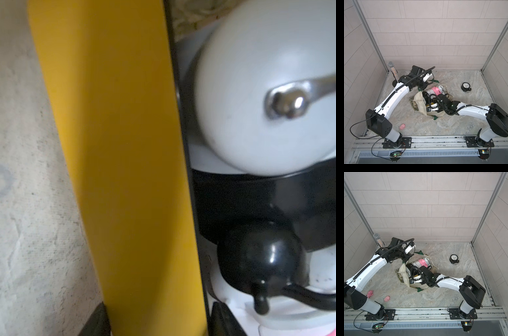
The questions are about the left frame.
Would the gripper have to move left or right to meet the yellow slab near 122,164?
Left, as far as I can tell.
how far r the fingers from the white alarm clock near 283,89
About 8.8 cm from the white alarm clock near 283,89.
